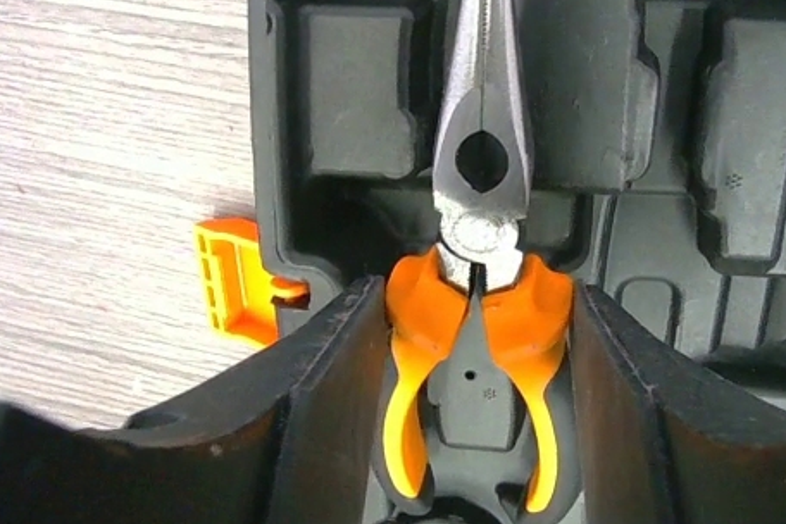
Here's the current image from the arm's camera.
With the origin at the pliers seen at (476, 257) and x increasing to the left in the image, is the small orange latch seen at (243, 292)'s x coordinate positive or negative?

positive

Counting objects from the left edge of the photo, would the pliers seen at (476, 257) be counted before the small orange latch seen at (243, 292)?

no

